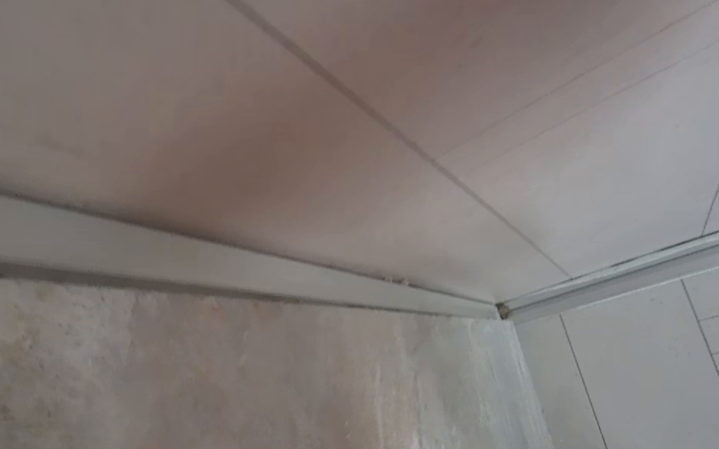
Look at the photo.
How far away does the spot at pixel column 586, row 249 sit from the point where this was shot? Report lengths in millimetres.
Approx. 531 millimetres

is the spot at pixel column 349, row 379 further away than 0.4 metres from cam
Nope

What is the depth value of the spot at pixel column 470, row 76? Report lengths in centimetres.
Approx. 20.6 centimetres

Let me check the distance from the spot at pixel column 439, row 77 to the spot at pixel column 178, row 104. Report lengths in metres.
Approx. 0.094 metres

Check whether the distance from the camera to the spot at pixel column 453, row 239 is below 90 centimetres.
Yep

